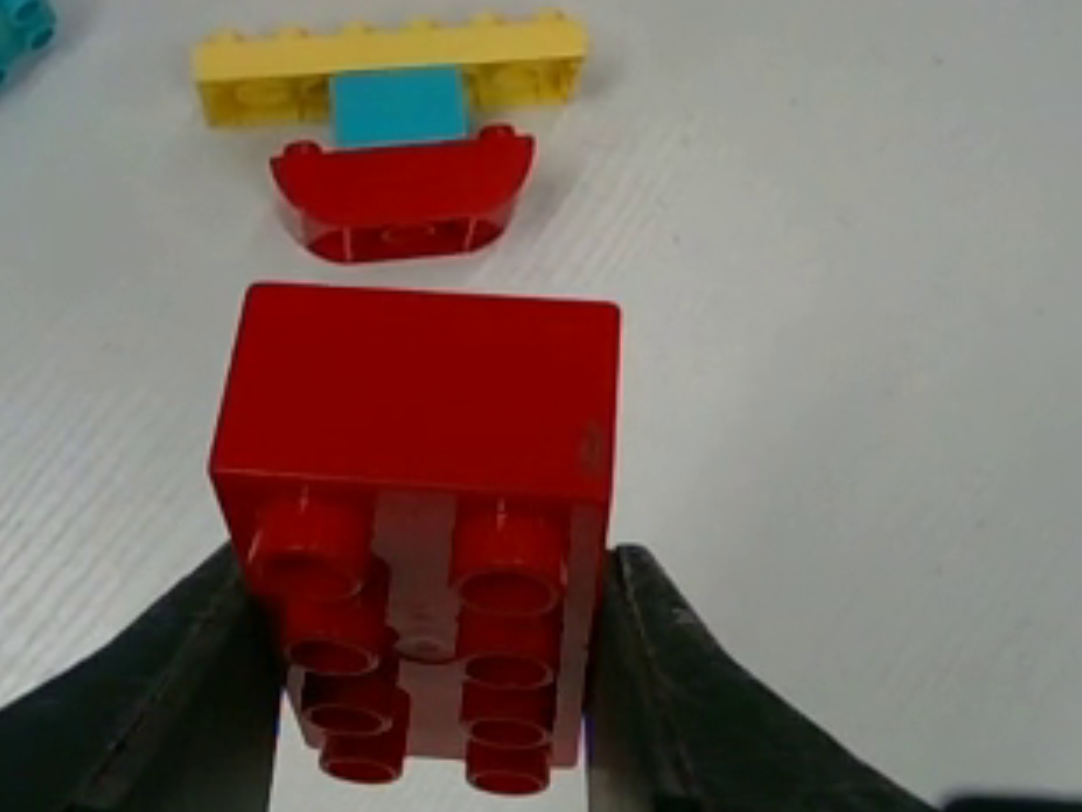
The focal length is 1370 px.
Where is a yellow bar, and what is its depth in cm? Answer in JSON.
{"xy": [519, 64], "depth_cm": 33.9}
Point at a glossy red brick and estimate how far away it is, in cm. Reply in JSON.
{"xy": [418, 442], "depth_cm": 10.4}
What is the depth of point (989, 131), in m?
0.371
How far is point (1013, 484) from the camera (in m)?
0.355
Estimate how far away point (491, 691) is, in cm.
14.1
